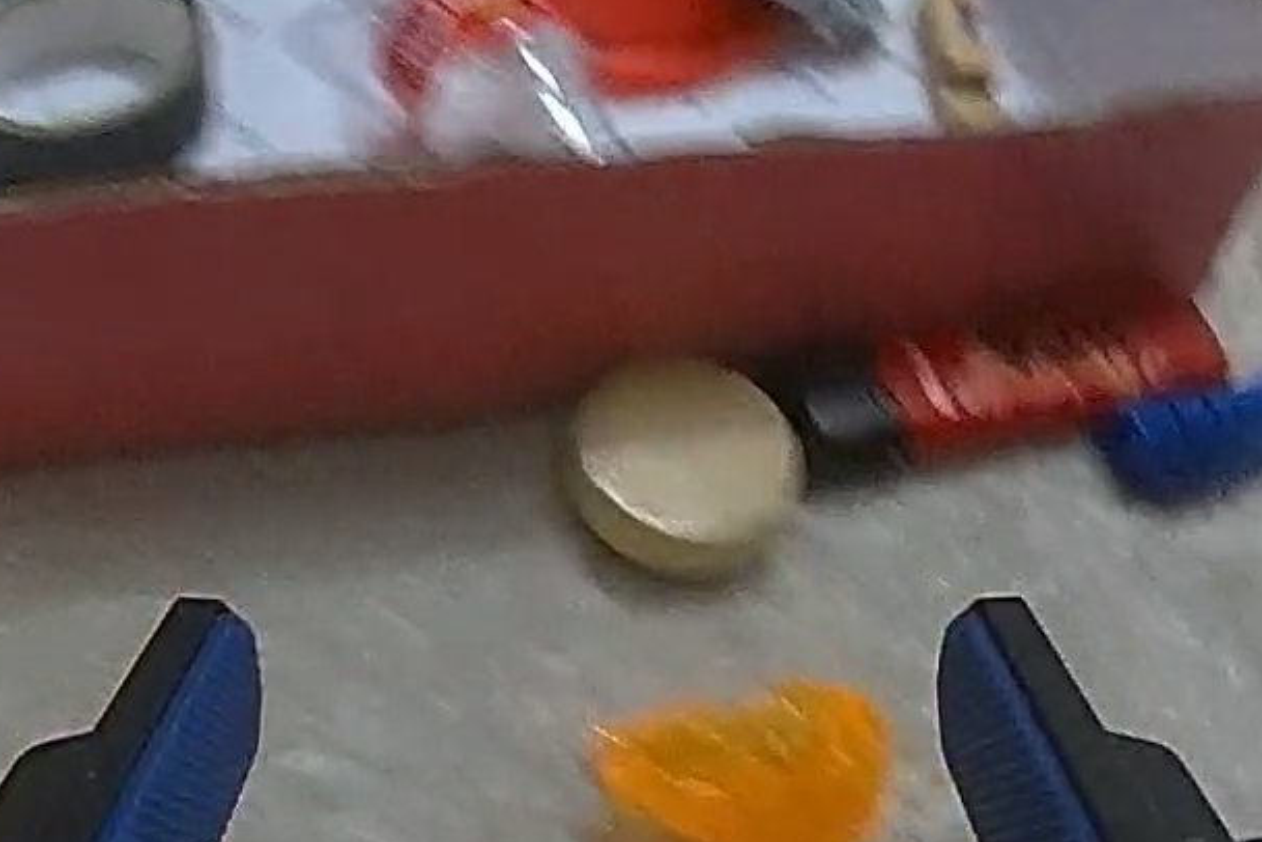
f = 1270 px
1. Exchanging the blue clip at pixel x=1219, y=442 with the orange clip at pixel x=742, y=774, does the orange clip at pixel x=742, y=774 travel toward the image's left or right side?
right
2. Turn the picture a full 360 degrees. Is the orange clip at pixel x=742, y=774 now to the right or left of the blue clip at pixel x=1219, y=442?
left
